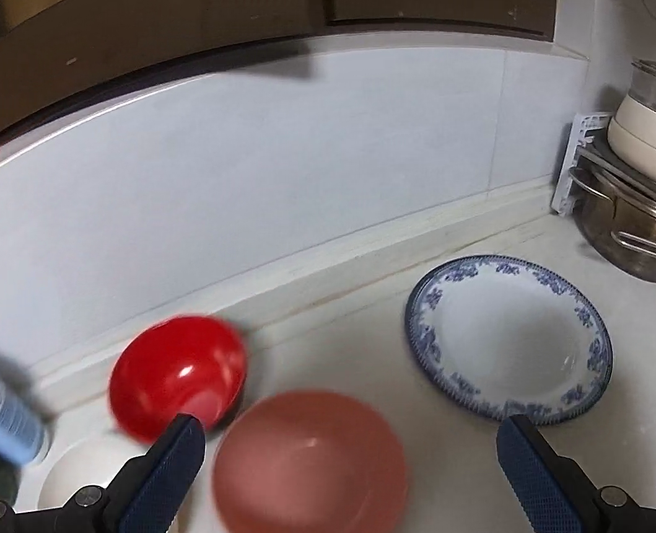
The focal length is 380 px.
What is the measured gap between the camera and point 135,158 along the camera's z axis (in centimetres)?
24.7

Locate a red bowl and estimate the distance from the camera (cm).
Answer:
(179,377), 30.7 cm

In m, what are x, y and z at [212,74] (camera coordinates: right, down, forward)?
(-0.083, -0.139, 0.239)

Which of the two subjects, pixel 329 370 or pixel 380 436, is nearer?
pixel 380 436

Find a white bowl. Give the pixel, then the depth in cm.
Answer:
[64,480], 21.3 cm

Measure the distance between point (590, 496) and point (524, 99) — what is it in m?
0.44

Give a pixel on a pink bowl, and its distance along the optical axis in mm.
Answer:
(310, 480), 241 mm

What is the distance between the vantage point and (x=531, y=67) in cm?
34.8

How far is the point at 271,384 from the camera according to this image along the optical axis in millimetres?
323

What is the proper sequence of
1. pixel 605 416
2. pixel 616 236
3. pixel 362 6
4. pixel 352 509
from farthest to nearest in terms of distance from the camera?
1. pixel 616 236
2. pixel 362 6
3. pixel 605 416
4. pixel 352 509

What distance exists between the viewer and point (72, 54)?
0.19 meters

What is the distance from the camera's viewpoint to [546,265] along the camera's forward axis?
41.5 centimetres

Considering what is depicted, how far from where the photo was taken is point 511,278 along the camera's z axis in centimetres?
39.1

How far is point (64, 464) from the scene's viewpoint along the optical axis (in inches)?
8.55

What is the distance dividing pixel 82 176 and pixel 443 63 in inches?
12.49

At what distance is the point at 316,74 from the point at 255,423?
0.26 metres

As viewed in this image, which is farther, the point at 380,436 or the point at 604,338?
the point at 604,338

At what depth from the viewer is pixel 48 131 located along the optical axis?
207mm

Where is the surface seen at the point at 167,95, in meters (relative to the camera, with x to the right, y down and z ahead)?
(-0.113, -0.122, 0.232)

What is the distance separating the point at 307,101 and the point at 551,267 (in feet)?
1.12
